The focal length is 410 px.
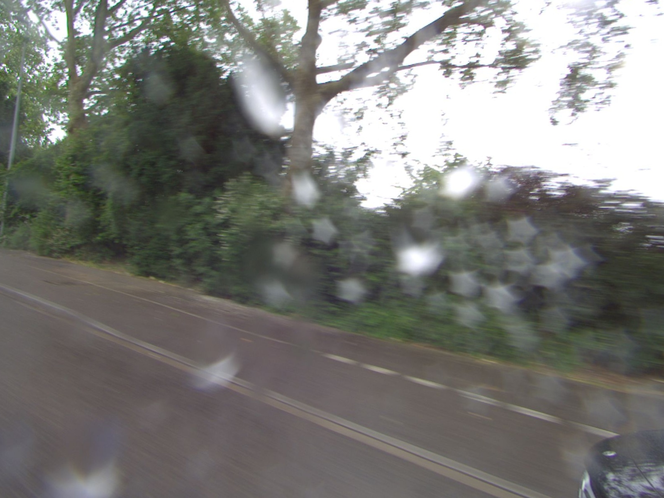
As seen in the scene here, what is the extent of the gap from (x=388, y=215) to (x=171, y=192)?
724 cm

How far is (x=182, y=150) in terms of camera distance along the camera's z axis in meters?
11.8

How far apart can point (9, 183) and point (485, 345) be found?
21002 mm

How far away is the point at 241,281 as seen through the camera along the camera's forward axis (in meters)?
10.5

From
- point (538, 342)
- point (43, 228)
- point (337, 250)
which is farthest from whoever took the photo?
point (43, 228)

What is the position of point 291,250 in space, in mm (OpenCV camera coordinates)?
(-977, 27, 9973)

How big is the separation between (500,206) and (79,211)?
15465mm

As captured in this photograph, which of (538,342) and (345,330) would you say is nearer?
(538,342)

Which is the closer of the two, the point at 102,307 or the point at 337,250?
the point at 102,307

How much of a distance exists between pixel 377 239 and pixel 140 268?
8.64 metres

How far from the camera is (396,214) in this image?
9.63 metres

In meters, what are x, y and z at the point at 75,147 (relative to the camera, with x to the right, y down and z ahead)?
(-10.26, -3.91, 16.50)

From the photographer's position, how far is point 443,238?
8.69 m

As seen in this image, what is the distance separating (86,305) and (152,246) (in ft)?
18.8

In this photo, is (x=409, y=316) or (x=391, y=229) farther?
(x=391, y=229)

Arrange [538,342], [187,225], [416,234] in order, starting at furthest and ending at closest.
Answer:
[187,225]
[416,234]
[538,342]

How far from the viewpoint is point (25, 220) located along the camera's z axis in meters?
19.4

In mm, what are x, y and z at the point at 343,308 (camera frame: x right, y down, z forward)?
(265, 1323, 9418)

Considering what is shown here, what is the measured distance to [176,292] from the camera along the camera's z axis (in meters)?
11.1

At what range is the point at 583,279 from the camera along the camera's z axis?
874 cm

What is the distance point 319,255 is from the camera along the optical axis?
31.0ft

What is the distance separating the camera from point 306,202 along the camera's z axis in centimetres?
1012

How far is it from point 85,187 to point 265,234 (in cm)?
1137
